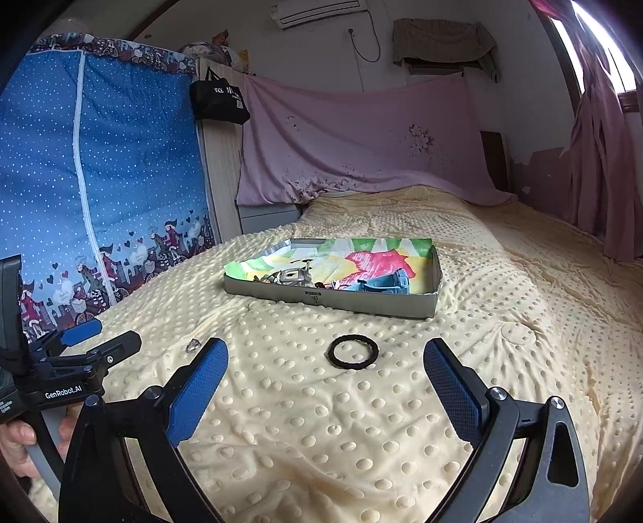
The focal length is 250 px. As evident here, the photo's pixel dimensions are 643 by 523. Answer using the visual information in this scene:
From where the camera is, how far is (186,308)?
0.37 metres

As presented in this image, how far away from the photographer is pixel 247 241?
2.370 ft

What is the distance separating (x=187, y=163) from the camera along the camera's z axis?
3.481ft

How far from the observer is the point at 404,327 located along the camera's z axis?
0.28 m

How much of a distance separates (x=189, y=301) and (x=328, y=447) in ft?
1.16

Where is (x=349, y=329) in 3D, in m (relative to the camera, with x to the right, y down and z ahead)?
(0.032, 0.069, 0.290)

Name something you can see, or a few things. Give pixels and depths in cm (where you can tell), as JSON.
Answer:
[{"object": "black ring", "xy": [354, 351]}, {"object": "blue band", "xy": [385, 283]}, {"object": "grey tray", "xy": [361, 302], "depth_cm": 31.5}]

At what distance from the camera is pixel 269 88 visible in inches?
61.42

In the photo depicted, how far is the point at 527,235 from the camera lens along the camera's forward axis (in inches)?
27.65

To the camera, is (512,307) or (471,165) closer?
(512,307)

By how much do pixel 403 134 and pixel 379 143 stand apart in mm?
188

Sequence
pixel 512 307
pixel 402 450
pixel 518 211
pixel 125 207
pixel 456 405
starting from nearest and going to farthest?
pixel 456 405
pixel 402 450
pixel 512 307
pixel 125 207
pixel 518 211

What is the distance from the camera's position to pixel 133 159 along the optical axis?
0.75 m

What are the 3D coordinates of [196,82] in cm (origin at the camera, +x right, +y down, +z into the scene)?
(-73.9, -110.3, 98.6)

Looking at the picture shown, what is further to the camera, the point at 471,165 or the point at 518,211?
the point at 471,165

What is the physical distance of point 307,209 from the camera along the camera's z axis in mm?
1406

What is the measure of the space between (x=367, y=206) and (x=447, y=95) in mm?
1161

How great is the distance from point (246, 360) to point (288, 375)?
5.2 centimetres
